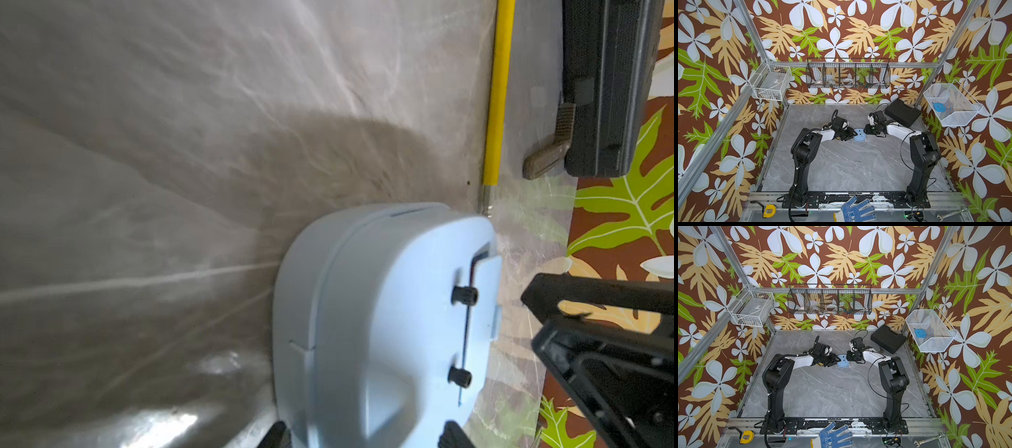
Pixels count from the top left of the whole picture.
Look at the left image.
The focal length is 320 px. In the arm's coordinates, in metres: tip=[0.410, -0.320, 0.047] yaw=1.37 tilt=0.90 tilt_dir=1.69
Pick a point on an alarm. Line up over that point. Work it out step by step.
Alarm: at (379, 326)
Going straight down, the gripper lands at: (364, 443)
Gap right in the picture ≈ -0.005 m, ignoring height (the point only appears right of the landing spot because of the viewpoint)
Gap up in the picture ≈ 0.039 m
Picture right, in the arm's axes = (cos(yaw), sin(yaw)) = (cos(1.37), sin(1.37)) = (0.199, 0.980)
Picture up, in the arm's axes = (-sin(yaw), cos(yaw)) = (-0.980, 0.199)
Move = gap right · picture right + gap up · picture up = -0.005 · (0.199, 0.980) + 0.039 · (-0.980, 0.199) = (-0.039, 0.003) m
Target = tip + move = (0.410, -0.320) + (-0.039, 0.003) = (0.371, -0.317) m
Length of the move = √((-0.039)² + 0.003²) = 0.039 m
Lined up before moving (within 0.02 m)? 0.039 ≥ 0.02, so no
